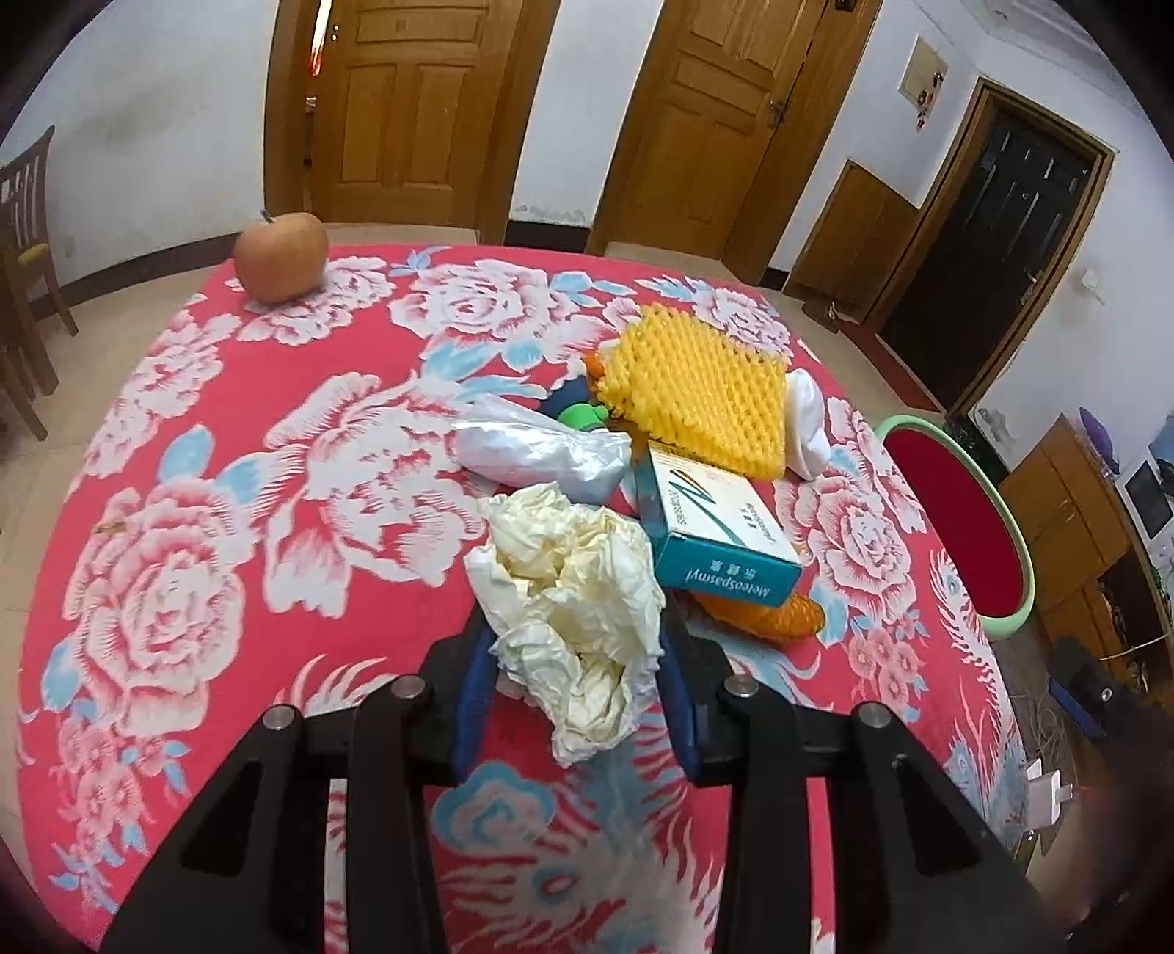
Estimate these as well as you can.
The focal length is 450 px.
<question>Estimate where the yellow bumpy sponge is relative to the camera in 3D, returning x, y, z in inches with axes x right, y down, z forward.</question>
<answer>(2.2, -1.7, 7.8)</answer>
